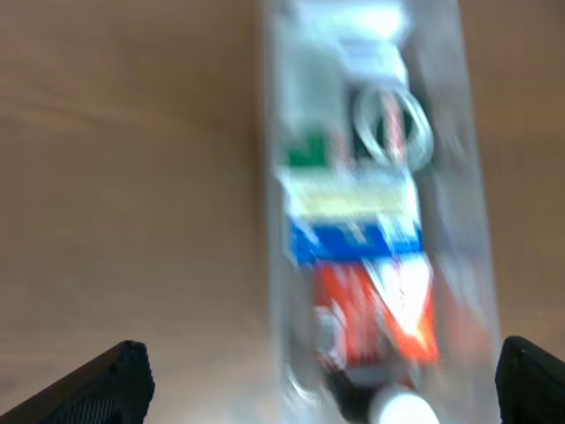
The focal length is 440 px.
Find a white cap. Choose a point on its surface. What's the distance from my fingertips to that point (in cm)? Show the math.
Where the fingertips would meet: pixel (309, 362), depth ≈ 9.5 cm
White cap: pixel (405, 421), depth ≈ 26.1 cm
Forward = object depth - fingertip depth = 26.1 - 9.5 = 16.6 cm
Right of the fingertips ≈ 5.6 cm
Down from the fingertips ≈ 9.5 cm
Distance = √(forward² + right² + down²) = √(16.6² + 5.6² + 9.5²) = 19.9 cm
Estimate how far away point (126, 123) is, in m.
0.365
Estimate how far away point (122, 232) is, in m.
0.344
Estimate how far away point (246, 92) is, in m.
0.385
